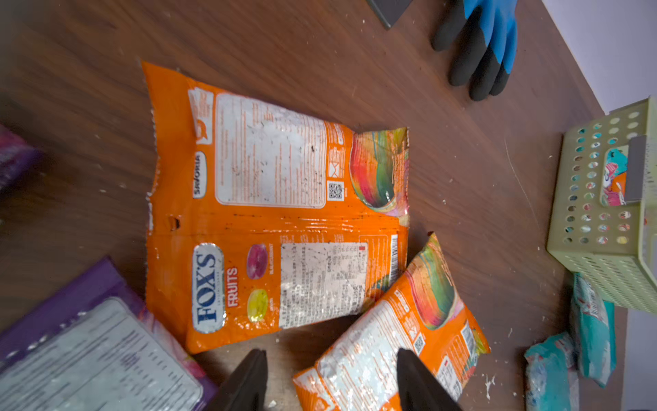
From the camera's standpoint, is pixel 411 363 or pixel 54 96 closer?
pixel 411 363

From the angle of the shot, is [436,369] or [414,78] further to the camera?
[414,78]

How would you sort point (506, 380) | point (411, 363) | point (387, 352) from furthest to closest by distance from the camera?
point (506, 380) > point (387, 352) > point (411, 363)

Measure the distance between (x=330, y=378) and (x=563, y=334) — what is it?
1.350 feet

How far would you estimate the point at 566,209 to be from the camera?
31.8 cm

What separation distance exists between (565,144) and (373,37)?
36.9 cm

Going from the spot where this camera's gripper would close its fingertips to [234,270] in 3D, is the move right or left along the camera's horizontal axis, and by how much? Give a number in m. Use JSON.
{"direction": "left", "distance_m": 0.051}

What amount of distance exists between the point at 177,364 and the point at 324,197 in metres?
0.111

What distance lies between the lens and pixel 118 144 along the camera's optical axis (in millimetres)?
115

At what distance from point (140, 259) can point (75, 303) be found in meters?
0.027

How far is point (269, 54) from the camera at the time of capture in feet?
0.500

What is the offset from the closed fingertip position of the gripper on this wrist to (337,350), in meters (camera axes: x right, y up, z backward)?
(0.005, -0.023, -0.048)

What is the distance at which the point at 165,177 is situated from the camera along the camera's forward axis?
0.115m

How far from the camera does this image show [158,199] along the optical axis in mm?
115

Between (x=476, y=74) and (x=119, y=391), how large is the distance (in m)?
0.363

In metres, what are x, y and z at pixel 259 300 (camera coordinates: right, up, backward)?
(-0.039, -0.041, -0.130)

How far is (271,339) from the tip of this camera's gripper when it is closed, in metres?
0.067

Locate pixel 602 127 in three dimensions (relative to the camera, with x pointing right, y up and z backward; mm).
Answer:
(384, 127, -324)

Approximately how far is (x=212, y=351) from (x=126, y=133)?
11.7 centimetres

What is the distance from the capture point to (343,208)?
0.155 metres

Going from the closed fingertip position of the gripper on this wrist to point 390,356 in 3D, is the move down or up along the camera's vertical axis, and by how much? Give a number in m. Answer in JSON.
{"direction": "down", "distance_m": 0.035}

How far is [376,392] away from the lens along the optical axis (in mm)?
152

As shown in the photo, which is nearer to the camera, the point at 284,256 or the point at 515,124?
the point at 284,256

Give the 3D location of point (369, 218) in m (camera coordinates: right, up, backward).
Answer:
(0.028, 0.003, -0.163)

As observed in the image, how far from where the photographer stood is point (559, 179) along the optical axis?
343 millimetres

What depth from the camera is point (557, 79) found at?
38.0 cm

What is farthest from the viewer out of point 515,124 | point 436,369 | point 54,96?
point 515,124
